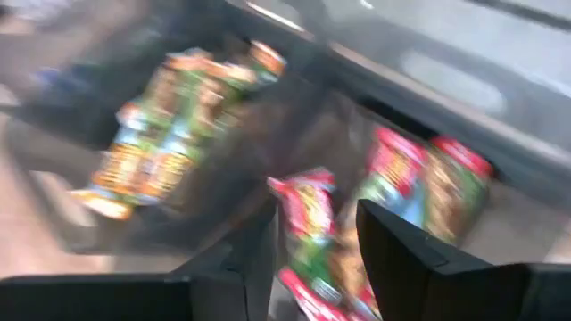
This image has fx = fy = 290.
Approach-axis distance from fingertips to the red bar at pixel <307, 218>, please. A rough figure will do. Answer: About 6 cm.
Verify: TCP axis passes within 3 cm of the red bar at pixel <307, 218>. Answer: No
